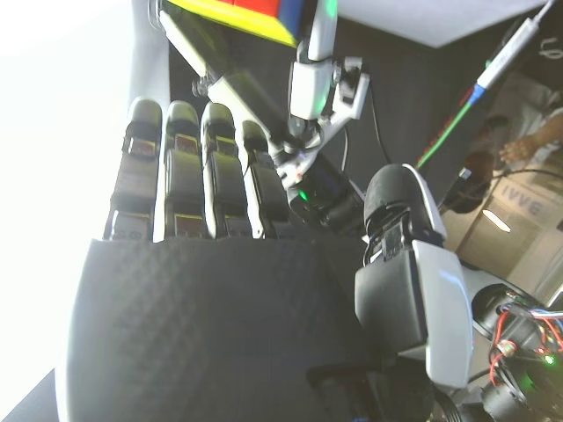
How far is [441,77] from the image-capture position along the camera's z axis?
76.7cm

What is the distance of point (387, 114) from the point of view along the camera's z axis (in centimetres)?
83.9

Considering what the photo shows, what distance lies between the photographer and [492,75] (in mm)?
372

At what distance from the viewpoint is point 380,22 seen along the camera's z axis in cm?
63.9

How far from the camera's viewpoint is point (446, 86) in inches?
30.67

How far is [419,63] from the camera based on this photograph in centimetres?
75.4

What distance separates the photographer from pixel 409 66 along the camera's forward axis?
0.760 metres

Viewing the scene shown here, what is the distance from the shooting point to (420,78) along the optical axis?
77.5 centimetres
